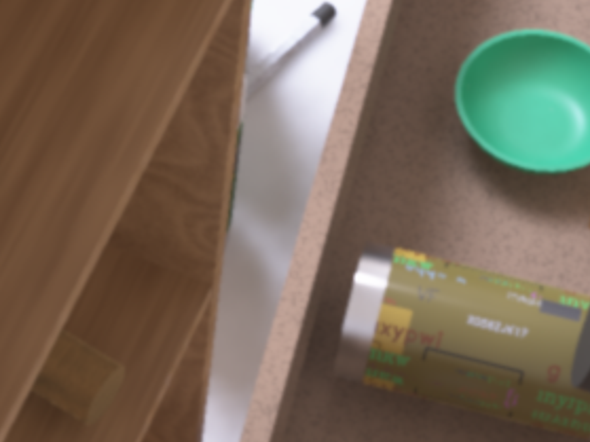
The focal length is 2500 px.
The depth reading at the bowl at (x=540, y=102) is 1.4 meters.
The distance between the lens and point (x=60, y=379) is 1.0 meters.
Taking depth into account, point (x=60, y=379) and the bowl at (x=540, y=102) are 0.5 meters apart.
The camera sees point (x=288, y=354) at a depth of 1.1 meters.
